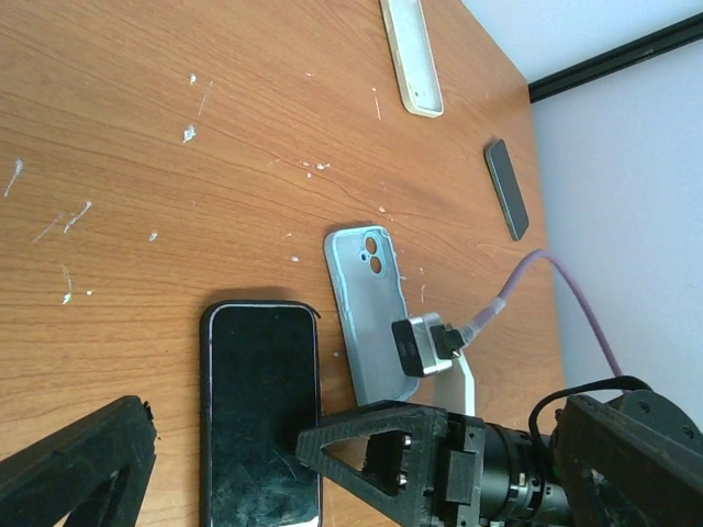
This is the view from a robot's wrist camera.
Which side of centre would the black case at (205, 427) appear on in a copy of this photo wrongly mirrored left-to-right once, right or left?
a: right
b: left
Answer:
a
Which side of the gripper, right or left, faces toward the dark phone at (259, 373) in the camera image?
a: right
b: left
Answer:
b
